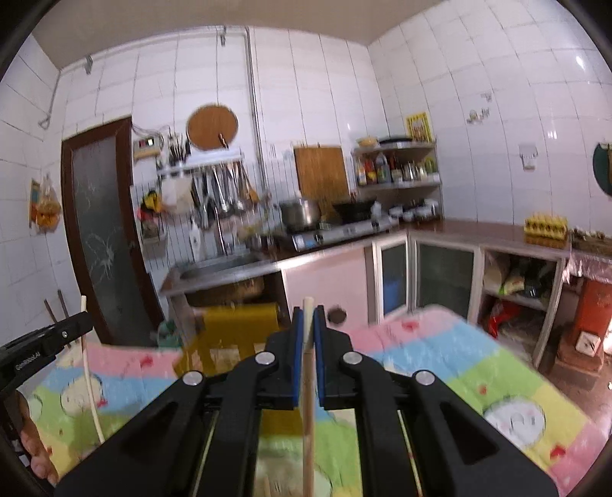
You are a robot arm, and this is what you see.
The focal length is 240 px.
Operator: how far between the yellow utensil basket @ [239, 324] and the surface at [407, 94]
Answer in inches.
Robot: 92 inches
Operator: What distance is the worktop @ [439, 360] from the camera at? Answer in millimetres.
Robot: 316 millimetres
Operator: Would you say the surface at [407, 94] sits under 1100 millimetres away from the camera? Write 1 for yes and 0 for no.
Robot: 0
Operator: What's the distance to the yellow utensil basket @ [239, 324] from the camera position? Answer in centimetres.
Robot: 29 centimetres
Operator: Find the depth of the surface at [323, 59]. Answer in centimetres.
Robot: 165 centimetres
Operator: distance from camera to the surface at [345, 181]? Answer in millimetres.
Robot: 1874 millimetres
